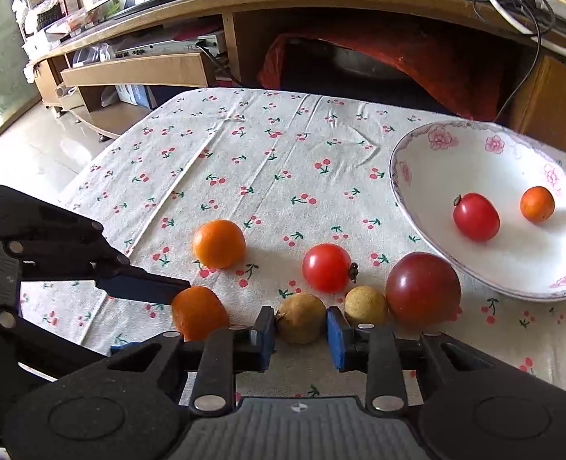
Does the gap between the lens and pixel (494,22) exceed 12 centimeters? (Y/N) Y.
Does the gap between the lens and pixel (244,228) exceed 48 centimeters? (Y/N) N.
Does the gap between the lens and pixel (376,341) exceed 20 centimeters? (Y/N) N.
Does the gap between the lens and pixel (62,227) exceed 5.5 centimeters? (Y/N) Y.
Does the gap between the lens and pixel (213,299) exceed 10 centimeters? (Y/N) Y.
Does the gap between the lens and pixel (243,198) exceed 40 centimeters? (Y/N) N.
